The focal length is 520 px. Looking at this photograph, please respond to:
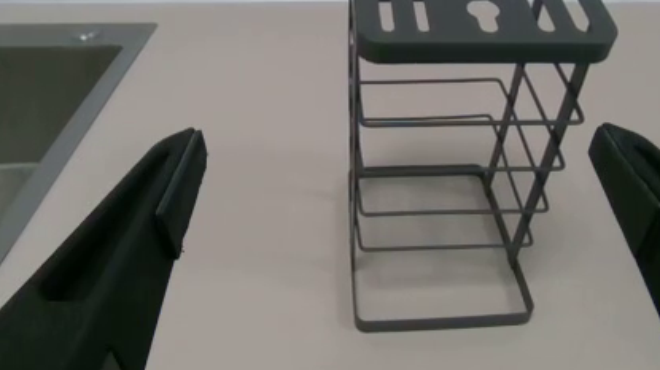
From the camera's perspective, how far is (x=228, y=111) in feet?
1.670

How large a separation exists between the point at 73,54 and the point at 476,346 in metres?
0.536

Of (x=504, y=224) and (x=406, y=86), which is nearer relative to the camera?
(x=504, y=224)

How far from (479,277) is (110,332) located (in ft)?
0.991

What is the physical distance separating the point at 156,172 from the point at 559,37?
165 millimetres

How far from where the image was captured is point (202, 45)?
1.998 ft

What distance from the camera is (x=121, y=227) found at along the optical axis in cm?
9.9

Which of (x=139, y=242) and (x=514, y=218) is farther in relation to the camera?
(x=514, y=218)

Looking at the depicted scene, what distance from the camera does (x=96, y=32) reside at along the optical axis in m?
0.630

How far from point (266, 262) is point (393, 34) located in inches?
8.25

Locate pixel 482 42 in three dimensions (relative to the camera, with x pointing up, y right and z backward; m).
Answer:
(0.056, 0.060, -0.202)

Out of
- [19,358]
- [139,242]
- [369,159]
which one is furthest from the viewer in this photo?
[369,159]

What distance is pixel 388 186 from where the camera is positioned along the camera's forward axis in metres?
0.420

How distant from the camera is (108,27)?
64.0cm

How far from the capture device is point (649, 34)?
0.624 m

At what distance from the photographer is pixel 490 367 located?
0.301 m

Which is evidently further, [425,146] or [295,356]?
[425,146]

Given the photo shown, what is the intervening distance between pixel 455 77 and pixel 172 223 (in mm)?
488

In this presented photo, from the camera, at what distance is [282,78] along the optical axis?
55.4cm

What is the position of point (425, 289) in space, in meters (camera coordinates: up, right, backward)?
(-0.070, 0.064, -0.345)

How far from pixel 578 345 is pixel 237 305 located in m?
0.212

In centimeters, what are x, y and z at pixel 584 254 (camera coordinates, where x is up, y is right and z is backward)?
(-5.0, 18.0, -35.8)

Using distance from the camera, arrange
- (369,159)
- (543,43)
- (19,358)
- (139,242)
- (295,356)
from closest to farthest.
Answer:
(19,358) < (139,242) < (543,43) < (295,356) < (369,159)
